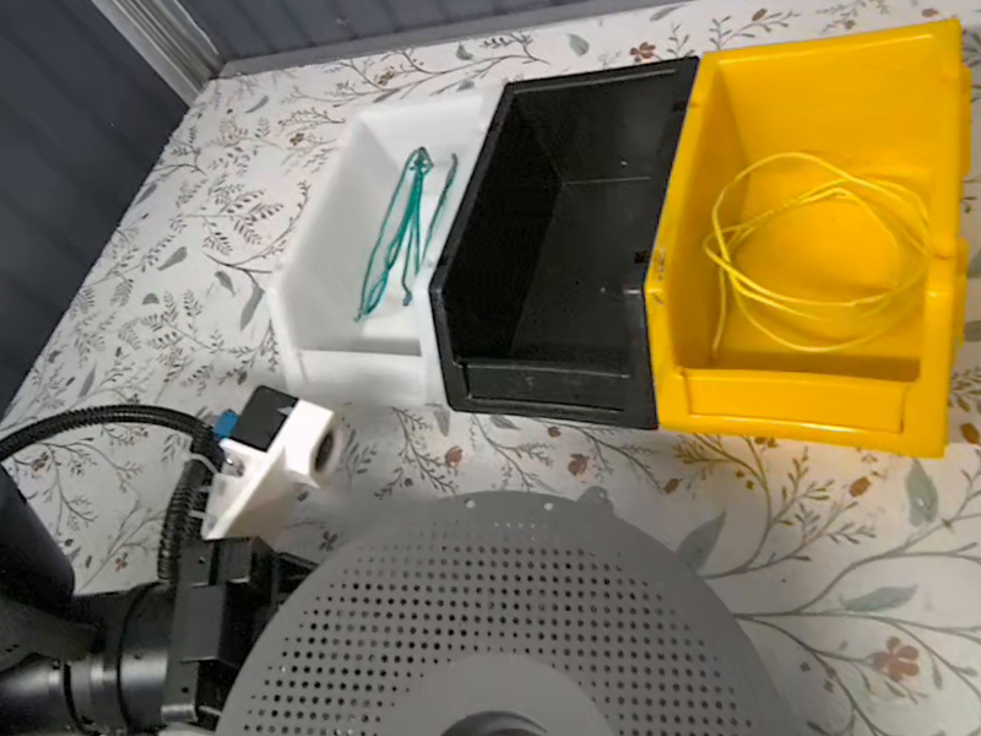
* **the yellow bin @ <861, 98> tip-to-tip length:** 182mm
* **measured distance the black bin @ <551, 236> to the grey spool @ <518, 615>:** 272mm
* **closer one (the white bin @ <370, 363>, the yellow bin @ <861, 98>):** the yellow bin
